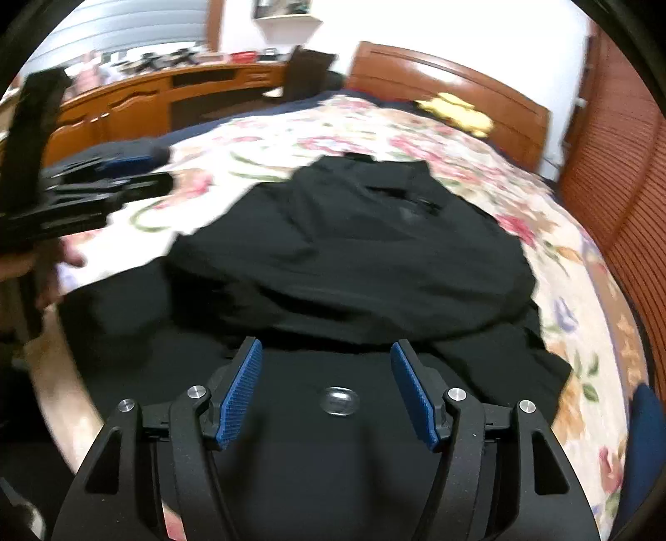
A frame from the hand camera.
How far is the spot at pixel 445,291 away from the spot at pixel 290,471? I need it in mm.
It comes to 221mm.
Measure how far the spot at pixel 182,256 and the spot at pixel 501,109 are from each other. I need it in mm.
Approximately 1909mm.
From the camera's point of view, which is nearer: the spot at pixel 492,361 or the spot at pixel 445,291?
Pretty sure it's the spot at pixel 492,361.
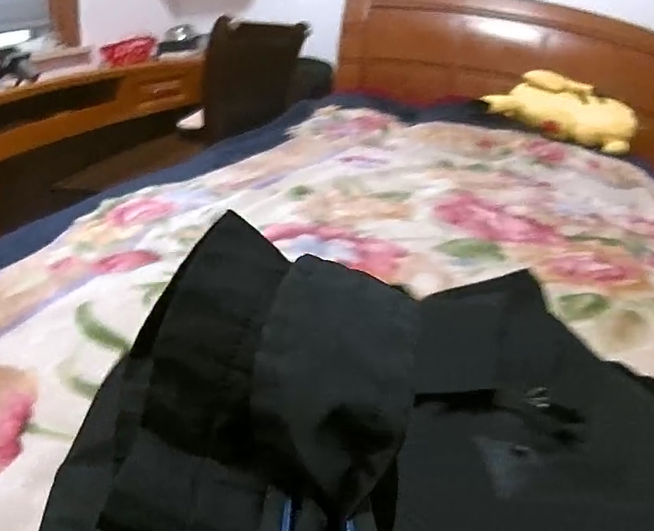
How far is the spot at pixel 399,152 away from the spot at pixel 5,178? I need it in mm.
It comes to 1028mm.
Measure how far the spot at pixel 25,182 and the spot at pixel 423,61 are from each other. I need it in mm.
Approximately 1321mm.
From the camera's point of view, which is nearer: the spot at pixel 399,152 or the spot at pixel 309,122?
Pretty sure it's the spot at pixel 399,152.
